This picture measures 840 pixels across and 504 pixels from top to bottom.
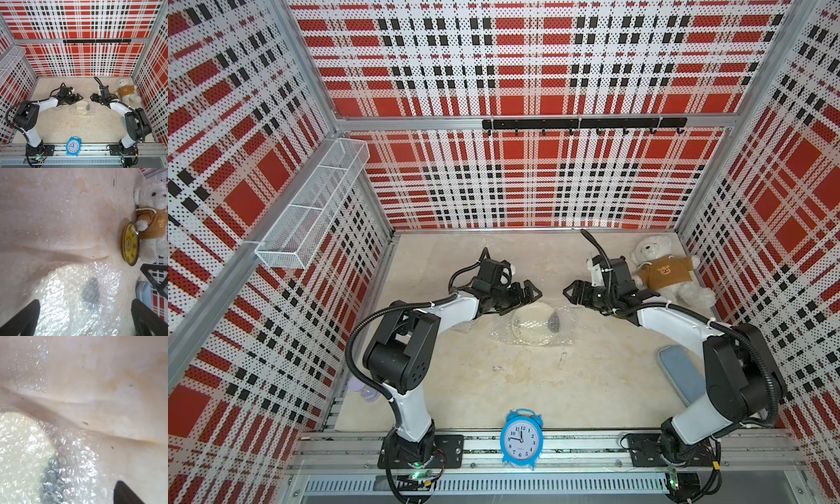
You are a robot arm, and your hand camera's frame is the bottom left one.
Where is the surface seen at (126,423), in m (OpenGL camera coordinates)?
(0.038, -0.002, -0.193)

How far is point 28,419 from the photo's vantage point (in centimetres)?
23.1

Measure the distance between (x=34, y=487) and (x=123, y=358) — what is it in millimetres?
166

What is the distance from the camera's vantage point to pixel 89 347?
0.206 metres

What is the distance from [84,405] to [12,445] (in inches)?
4.25

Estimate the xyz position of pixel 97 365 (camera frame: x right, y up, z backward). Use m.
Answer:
(0.013, 0.055, -0.203)

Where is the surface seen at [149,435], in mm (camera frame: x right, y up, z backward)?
(55, -11, -187)

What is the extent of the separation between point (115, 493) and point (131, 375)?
117mm

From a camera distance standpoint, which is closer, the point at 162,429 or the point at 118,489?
the point at 118,489

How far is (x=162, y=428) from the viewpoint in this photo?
18.3cm

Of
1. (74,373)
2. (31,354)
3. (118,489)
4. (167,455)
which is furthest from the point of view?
(31,354)

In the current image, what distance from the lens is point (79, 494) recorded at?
207mm

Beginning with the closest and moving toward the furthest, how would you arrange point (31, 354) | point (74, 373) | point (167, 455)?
point (167, 455), point (74, 373), point (31, 354)

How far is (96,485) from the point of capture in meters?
0.202

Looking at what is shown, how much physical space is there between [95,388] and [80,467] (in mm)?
79

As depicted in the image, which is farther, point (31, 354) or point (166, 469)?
point (31, 354)

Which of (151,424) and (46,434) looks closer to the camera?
(151,424)

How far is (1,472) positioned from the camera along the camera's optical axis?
0.242 metres

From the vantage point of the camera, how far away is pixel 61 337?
0.719 ft

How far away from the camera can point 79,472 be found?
208mm

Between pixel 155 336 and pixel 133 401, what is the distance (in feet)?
0.196

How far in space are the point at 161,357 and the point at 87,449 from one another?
10.7 cm

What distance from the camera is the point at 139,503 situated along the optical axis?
0.090 m
